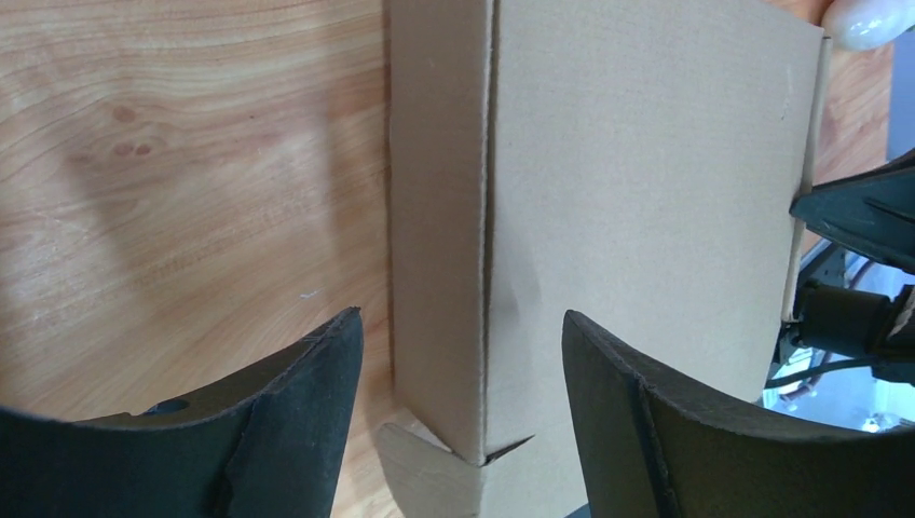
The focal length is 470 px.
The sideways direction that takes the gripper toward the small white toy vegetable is right.
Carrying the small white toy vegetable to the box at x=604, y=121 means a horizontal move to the left in the frame.
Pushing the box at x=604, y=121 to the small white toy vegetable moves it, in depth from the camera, farther
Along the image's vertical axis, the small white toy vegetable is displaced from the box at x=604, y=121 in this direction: up.
